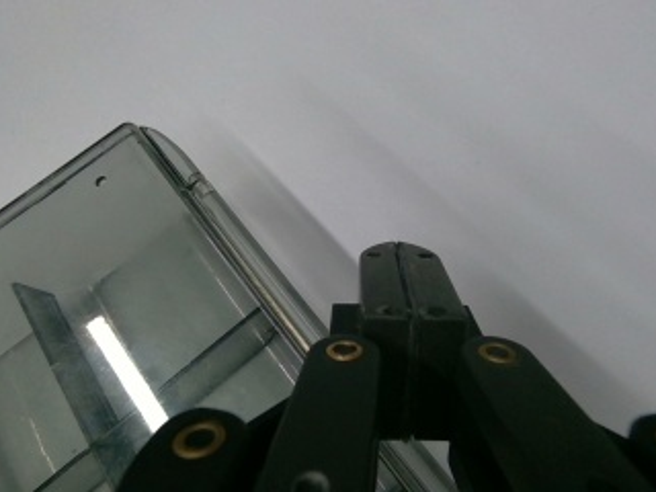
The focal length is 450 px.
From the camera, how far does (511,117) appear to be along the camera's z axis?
0.545 ft

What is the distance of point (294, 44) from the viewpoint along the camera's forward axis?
0.200 m

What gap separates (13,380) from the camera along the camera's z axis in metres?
0.161

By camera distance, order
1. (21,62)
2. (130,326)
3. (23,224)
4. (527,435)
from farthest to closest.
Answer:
(21,62) → (23,224) → (130,326) → (527,435)

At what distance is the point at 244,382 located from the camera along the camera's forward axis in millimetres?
139

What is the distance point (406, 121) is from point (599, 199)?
2.95 inches

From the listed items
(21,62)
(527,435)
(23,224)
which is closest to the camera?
(527,435)

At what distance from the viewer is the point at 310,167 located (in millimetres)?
174

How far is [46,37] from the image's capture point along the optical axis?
235 mm

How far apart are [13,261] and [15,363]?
4.3cm

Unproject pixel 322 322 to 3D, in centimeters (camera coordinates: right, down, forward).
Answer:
(-0.1, 2.5, 14.3)

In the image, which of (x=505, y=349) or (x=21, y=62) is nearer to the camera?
(x=505, y=349)

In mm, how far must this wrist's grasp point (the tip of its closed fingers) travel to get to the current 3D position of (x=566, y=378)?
68

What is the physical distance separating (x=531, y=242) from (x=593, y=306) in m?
0.027

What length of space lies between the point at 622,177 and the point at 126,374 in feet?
0.596

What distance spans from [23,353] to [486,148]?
0.611 ft

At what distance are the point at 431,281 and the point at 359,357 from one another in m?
0.025

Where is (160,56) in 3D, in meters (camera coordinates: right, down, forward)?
(-0.079, -0.090, 0.213)

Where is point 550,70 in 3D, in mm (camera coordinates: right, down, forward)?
(88, -69, 171)

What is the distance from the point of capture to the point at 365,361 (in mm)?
67

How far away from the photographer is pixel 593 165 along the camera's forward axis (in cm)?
15.3

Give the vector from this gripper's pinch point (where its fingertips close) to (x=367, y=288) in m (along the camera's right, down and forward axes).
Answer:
(-0.007, 0.002, -0.027)

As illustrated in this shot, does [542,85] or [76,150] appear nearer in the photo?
[542,85]

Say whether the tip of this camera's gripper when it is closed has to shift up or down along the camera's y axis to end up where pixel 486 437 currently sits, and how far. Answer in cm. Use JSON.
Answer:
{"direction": "down", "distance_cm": 1.9}

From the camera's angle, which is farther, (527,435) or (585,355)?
(585,355)

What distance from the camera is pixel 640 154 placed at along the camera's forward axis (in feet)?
0.496

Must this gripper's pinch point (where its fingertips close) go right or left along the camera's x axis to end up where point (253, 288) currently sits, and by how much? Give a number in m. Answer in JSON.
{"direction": "left", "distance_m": 0.041}
